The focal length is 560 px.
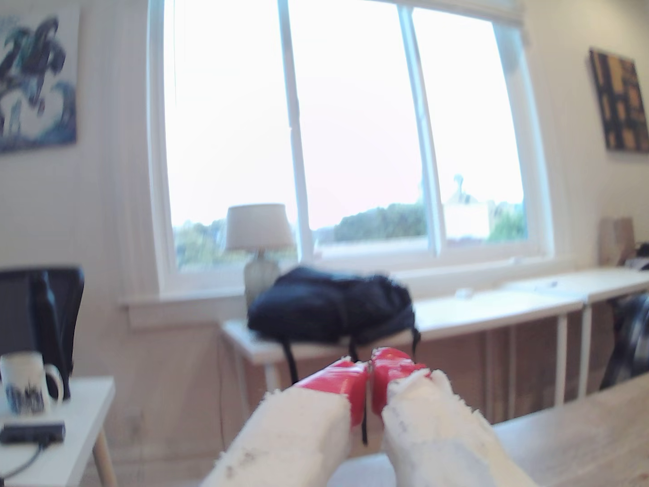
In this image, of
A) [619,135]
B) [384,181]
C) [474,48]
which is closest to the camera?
[384,181]

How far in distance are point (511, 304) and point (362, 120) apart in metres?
0.894

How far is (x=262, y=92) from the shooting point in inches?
76.46

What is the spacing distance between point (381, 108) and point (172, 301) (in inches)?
42.24

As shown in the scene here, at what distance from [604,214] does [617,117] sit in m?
0.550

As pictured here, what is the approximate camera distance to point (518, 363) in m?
2.168

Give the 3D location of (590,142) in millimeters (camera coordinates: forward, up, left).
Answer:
(2374, 496, -1288)

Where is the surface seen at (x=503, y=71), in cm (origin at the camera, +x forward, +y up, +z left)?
(231.6, 79.4, -81.7)

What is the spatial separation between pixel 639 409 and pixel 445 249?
1.667 metres

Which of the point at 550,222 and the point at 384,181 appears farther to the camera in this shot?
the point at 550,222

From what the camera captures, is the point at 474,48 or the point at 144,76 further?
the point at 474,48

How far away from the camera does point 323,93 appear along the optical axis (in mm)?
2037

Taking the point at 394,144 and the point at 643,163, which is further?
the point at 643,163

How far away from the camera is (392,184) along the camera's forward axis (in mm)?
2125

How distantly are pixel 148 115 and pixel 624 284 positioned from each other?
1856 mm

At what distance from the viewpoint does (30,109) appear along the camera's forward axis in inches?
63.92

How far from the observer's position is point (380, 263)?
6.837 ft

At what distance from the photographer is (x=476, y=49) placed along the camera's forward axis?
89.59 inches

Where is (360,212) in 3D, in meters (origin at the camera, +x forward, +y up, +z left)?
(2.083, 0.116, -0.135)

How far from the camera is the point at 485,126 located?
2.272 m

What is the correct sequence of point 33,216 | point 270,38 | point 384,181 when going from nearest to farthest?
point 33,216 → point 270,38 → point 384,181

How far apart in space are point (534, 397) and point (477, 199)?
904 mm

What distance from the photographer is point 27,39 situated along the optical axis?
63.27 inches
